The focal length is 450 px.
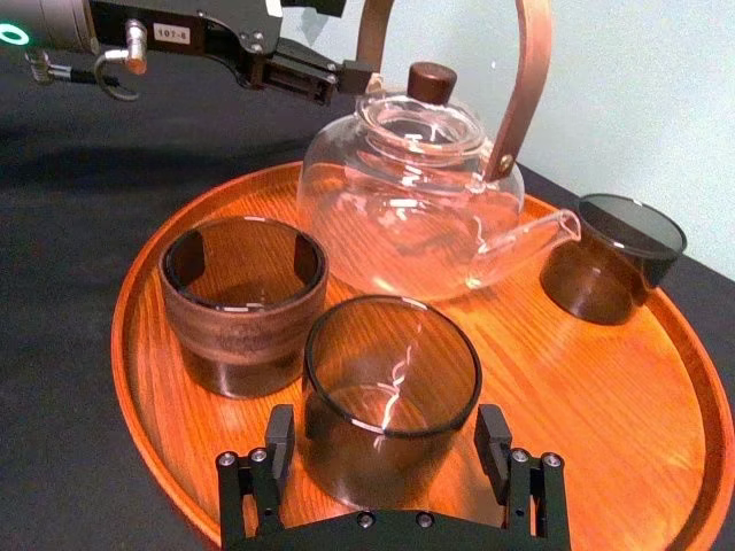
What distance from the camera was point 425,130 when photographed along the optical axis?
24.5 centimetres

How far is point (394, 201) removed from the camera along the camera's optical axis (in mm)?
240

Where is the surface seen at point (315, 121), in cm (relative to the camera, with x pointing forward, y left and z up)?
(48.9, 5.9, 17.5)

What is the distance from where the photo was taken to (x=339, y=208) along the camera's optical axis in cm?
25.2

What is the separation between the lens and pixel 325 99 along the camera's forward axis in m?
0.263

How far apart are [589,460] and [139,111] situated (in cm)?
48.1

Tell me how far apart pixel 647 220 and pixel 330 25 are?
1.902ft

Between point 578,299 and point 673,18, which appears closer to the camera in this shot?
point 578,299

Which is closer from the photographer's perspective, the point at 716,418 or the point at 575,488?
the point at 575,488

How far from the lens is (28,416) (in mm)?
194

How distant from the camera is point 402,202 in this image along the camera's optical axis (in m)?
0.239

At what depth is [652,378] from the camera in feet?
0.844

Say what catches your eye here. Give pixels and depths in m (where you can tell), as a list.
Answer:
- brown cup [244,303]
- smoky tumbler [609,258]: 0.263 m
- glass teapot [414,195]

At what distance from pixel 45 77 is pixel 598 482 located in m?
0.370

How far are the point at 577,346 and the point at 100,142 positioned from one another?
40.9 cm

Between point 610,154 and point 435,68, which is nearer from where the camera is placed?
point 435,68

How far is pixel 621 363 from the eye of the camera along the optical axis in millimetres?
264

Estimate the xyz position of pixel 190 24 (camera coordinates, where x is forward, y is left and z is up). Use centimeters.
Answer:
(24.2, 9.7, 13.9)
